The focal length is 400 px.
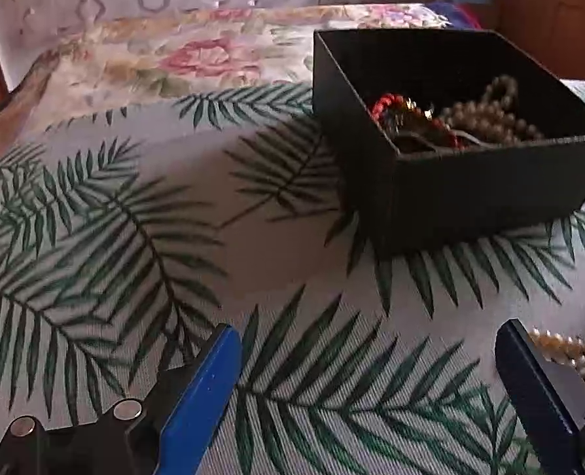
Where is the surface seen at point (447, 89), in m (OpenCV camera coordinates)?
(0.100, -0.099, 0.239)

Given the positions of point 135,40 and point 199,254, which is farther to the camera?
point 135,40

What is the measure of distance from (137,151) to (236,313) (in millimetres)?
133

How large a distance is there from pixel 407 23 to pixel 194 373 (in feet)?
4.257

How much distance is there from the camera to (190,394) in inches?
3.33

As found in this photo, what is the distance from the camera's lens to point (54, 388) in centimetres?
13.7

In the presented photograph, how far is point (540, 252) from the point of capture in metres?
0.170

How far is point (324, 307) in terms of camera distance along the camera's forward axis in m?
0.160

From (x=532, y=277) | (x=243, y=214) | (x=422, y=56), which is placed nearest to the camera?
(x=532, y=277)

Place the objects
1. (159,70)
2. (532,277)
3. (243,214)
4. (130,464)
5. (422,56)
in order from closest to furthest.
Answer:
(130,464) < (532,277) < (243,214) < (422,56) < (159,70)

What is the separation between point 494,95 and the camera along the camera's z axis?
22.7 cm

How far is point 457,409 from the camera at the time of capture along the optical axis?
0.127 metres

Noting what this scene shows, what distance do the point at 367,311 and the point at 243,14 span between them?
1272mm

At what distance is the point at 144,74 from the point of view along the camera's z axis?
892 millimetres

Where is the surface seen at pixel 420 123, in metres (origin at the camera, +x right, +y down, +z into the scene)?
(0.061, -0.056, 0.183)

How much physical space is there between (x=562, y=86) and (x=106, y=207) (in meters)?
0.258

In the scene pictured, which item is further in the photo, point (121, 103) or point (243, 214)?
point (121, 103)

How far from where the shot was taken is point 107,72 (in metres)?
0.900

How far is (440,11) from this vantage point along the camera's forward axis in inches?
47.17

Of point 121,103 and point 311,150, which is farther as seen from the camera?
point 121,103

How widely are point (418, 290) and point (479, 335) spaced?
0.032 m

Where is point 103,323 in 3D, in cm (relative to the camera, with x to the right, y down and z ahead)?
(-8.3, 3.7, 15.7)

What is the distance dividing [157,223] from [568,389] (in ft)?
0.597
